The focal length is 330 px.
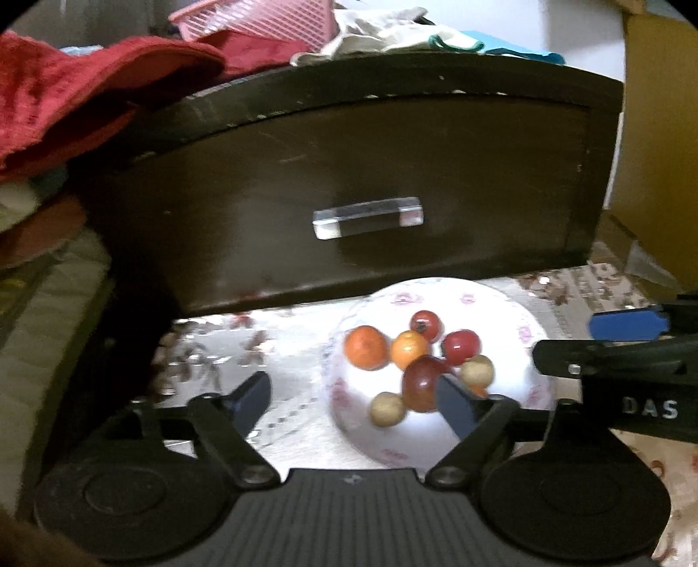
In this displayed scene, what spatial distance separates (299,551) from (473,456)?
0.04 metres

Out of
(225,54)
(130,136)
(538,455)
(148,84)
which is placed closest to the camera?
(538,455)

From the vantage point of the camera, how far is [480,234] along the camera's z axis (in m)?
0.30

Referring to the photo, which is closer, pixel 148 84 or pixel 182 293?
pixel 148 84

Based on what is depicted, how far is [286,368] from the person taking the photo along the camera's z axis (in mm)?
286

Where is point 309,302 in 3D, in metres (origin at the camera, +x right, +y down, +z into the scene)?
(-0.045, -0.001, 0.347)

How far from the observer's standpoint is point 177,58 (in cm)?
16.9

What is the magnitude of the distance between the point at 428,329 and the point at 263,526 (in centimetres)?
23.0

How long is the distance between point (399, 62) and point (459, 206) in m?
0.14

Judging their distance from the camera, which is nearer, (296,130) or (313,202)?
(296,130)

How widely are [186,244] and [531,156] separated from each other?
0.34 m

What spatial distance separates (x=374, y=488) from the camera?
5.5 centimetres

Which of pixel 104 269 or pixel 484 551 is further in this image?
pixel 104 269

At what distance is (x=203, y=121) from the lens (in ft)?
0.68

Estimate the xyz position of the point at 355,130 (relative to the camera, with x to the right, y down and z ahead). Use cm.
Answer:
(0.3, -13.3, 22.7)

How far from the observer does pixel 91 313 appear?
0.26 metres

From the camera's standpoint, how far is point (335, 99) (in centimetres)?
20.7

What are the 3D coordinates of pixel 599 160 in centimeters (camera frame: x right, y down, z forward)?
(25.2, -14.5, 23.5)

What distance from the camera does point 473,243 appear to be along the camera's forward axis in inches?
12.06

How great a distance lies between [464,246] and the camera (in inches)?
12.12

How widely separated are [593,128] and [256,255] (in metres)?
0.36

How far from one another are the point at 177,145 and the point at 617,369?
0.31 meters

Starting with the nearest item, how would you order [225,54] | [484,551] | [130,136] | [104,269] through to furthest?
[484,551] → [130,136] → [104,269] → [225,54]
